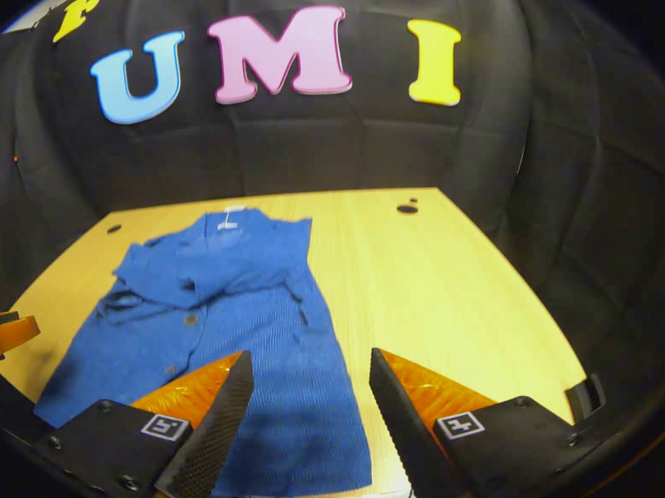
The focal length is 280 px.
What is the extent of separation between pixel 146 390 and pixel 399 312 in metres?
0.356

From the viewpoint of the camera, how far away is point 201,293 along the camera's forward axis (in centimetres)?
34.4

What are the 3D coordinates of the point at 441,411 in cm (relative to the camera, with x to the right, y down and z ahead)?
(4.4, 7.0, 8.1)

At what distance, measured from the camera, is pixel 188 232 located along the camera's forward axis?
583mm

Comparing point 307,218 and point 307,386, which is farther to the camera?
point 307,218

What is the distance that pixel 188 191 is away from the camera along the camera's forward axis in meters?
0.756

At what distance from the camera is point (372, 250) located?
524mm

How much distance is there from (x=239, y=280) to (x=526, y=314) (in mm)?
461

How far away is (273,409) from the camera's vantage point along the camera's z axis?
0.765ft

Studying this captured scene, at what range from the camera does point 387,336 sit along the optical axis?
0.336 metres

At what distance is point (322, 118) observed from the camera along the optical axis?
64.8 centimetres

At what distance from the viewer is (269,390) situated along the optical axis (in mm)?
254

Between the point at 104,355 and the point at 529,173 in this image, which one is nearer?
the point at 104,355

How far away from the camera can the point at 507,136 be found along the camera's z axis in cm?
67.6

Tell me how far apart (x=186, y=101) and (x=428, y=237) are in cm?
74.7

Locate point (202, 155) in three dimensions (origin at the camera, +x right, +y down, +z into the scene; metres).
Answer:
(-0.374, -0.312, 0.685)

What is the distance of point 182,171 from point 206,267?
1.621 ft

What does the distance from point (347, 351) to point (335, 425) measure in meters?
0.113

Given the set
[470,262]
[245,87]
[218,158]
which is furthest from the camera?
[218,158]

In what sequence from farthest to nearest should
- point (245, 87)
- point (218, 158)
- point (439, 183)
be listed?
point (439, 183)
point (218, 158)
point (245, 87)

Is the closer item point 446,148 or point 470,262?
point 470,262

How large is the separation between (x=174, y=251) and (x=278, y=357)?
371mm

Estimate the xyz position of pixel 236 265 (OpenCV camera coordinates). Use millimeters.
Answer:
(-157, 32, 427)
